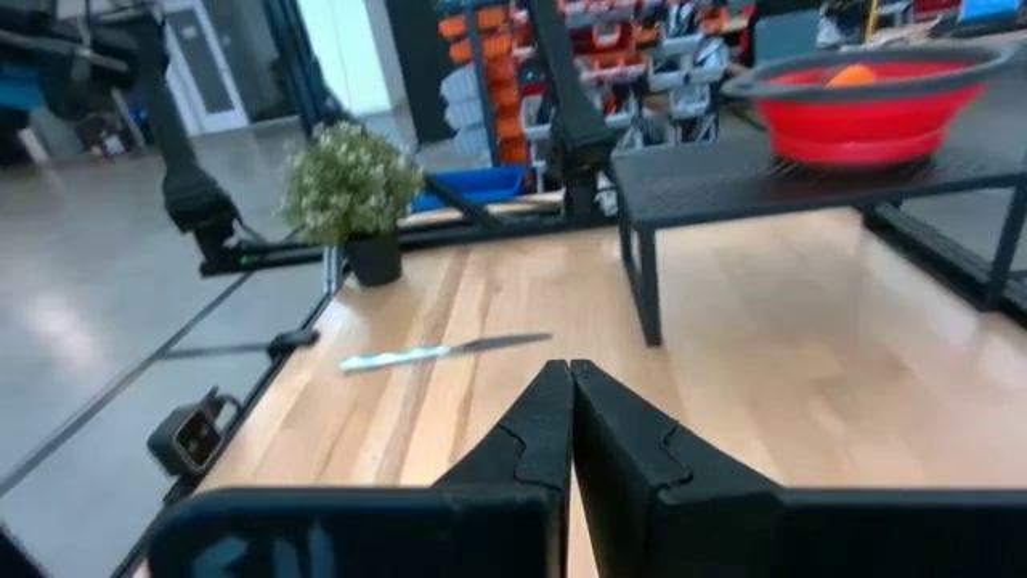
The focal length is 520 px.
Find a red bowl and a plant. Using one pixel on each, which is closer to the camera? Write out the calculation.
Red bowl: pixel (860, 126), depth ≈ 42.2 cm
Plant: pixel (355, 182), depth ≈ 62.3 cm
Depths: 42.2 < 62.3
Answer: red bowl
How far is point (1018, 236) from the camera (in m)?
0.433
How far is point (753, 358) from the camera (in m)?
0.472
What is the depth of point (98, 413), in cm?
206.8
